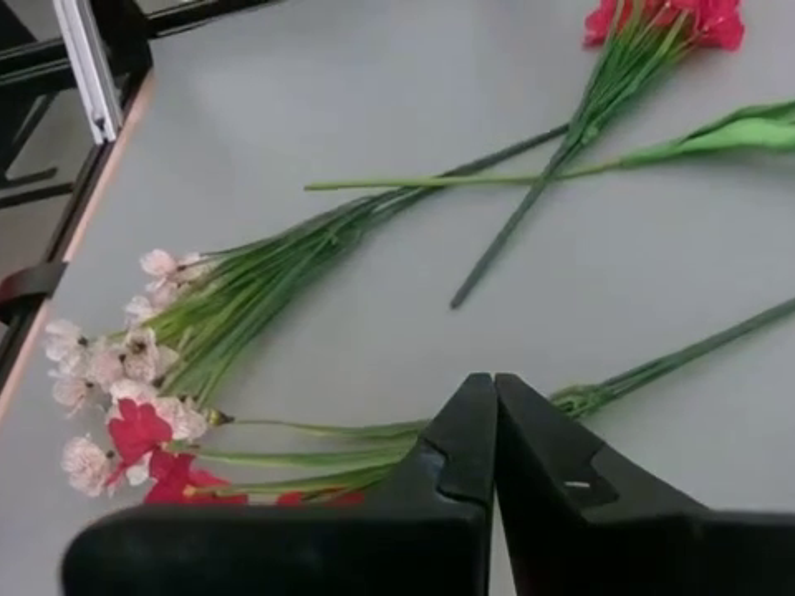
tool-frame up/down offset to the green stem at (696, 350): down 4 centimetres
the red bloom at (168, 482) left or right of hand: left
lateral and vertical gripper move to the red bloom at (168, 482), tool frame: left 11 centimetres, then down 7 centimetres
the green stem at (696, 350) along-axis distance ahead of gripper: 11 centimetres
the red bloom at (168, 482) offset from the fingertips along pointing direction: 6 centimetres
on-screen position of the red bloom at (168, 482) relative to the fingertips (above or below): below
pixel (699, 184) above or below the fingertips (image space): above
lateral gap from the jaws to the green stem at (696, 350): right 10 centimetres
